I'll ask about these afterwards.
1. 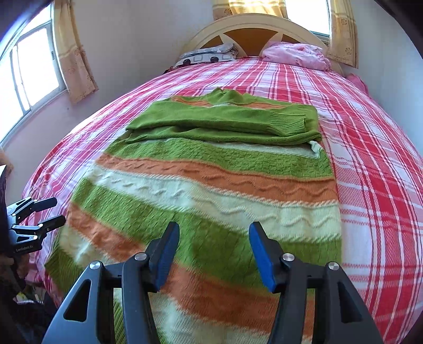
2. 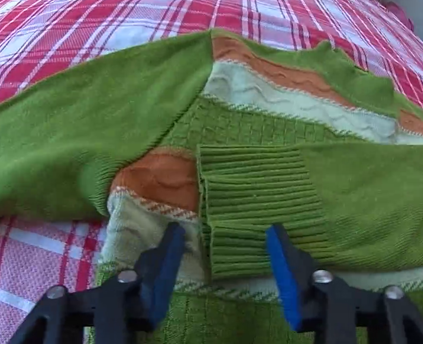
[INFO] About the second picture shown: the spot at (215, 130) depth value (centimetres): 15.2
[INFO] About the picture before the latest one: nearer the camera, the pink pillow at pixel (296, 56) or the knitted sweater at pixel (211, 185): knitted sweater
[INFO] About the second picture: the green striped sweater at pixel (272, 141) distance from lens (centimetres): 15.5
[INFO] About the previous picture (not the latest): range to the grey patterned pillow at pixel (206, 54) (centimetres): 116.7
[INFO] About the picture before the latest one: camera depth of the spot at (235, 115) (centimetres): 27.8
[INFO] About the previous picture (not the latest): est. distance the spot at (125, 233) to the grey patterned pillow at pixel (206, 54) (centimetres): 160.3
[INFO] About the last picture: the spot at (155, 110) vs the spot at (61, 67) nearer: spot at (155, 110)
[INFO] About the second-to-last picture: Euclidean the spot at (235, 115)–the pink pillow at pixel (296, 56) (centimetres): 115.5
